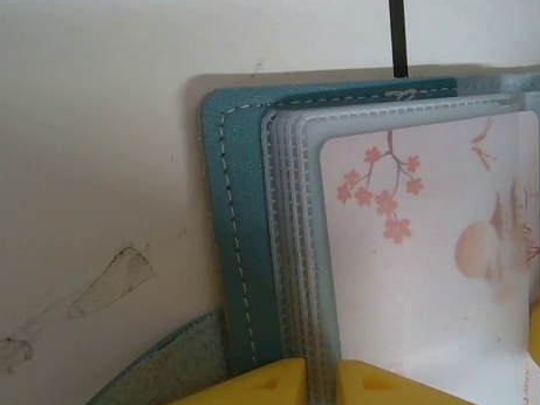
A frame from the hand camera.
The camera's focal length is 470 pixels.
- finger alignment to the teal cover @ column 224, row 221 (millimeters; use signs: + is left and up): [18, 34]
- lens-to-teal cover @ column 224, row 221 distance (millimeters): 84
